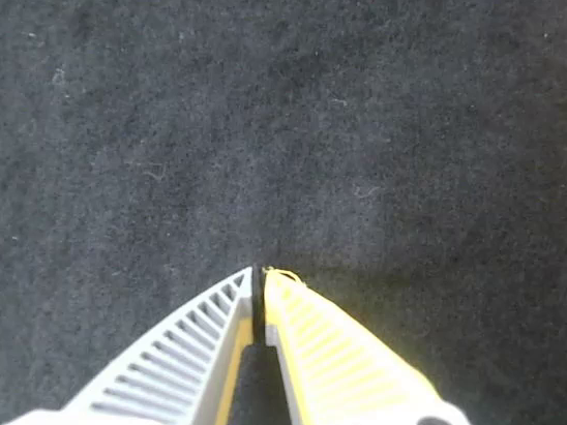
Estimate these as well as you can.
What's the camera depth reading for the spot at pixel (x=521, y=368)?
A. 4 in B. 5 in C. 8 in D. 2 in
B
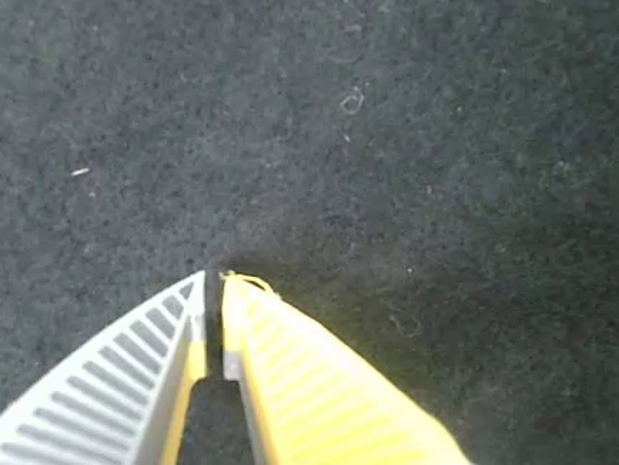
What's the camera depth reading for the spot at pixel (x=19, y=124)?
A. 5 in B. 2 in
A
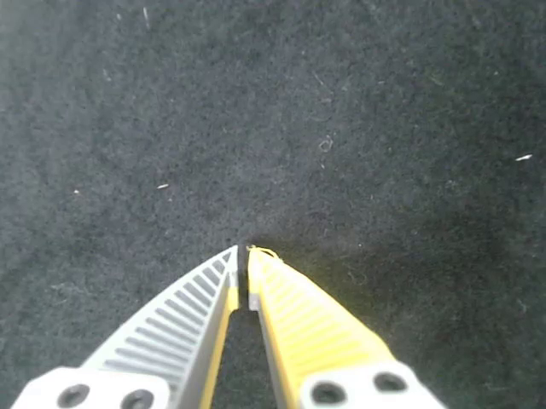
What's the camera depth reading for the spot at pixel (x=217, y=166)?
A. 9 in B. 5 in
B
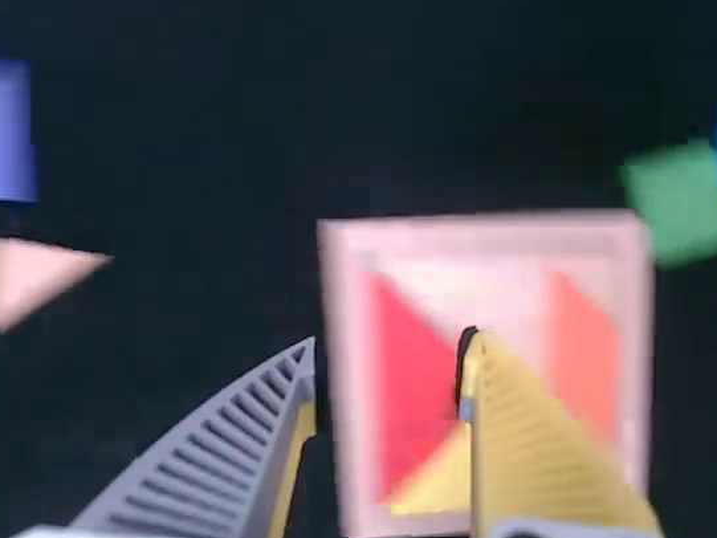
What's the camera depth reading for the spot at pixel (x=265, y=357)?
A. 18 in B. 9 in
B
